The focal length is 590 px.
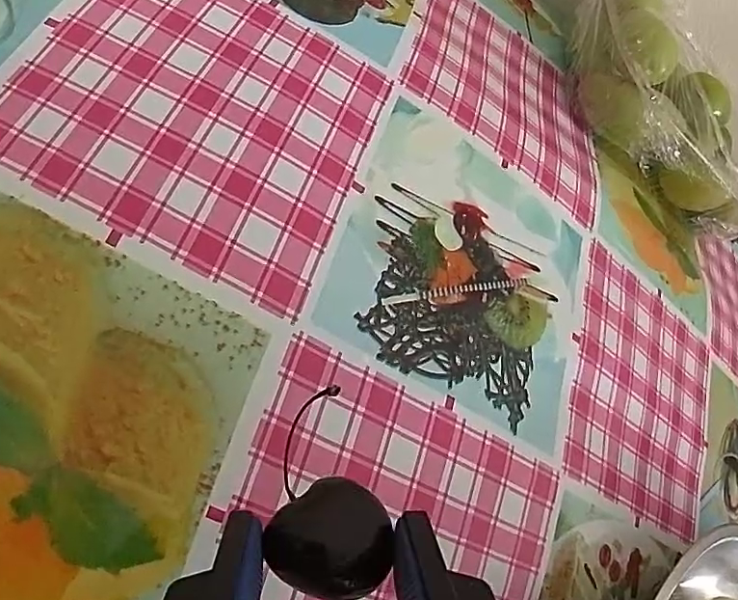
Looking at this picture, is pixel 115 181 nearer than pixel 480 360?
Yes

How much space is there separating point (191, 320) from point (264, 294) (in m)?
0.026

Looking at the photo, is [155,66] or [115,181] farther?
[155,66]

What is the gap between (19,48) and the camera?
0.163 metres

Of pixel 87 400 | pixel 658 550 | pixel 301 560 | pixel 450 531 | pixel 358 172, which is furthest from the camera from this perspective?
pixel 658 550

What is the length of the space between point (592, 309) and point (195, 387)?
0.632 feet

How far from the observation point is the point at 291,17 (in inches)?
9.06

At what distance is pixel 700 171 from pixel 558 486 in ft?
0.724

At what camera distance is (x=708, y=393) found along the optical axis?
31.6 centimetres

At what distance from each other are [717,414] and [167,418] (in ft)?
1.050

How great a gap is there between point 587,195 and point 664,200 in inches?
4.14

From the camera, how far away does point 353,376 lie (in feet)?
0.619

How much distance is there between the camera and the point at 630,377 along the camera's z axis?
271mm

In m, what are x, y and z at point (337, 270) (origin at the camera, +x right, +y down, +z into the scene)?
(-0.010, -0.010, 0.199)

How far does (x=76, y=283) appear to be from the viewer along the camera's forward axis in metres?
0.151

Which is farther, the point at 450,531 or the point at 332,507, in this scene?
the point at 450,531

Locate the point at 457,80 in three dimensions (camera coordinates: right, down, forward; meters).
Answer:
(0.044, -0.107, 0.273)

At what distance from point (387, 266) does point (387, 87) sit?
0.284 feet

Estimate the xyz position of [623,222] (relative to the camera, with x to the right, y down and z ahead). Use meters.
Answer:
(0.144, -0.047, 0.313)

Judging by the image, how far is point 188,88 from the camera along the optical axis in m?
0.193

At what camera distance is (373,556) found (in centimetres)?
11.5

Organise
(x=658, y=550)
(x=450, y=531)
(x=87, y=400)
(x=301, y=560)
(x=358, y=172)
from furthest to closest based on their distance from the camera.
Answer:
1. (x=658, y=550)
2. (x=358, y=172)
3. (x=450, y=531)
4. (x=87, y=400)
5. (x=301, y=560)

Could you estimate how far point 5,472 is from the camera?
12.4cm
